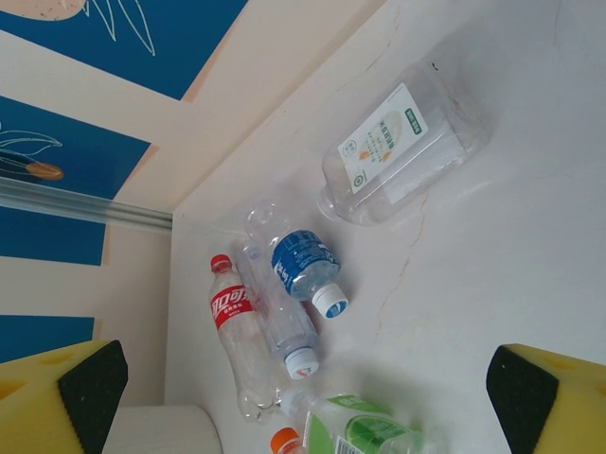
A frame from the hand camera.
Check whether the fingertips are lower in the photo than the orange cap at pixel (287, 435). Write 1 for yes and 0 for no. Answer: 0
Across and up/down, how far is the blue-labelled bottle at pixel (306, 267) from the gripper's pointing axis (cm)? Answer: 0.1 to the right, 13.1 down
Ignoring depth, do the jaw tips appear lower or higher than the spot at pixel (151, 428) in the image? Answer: higher
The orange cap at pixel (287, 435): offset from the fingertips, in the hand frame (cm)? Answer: 1.7 to the left, 28.8 down, 17.2 forward
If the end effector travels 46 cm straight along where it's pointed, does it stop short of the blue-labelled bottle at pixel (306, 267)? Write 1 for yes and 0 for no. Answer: 0
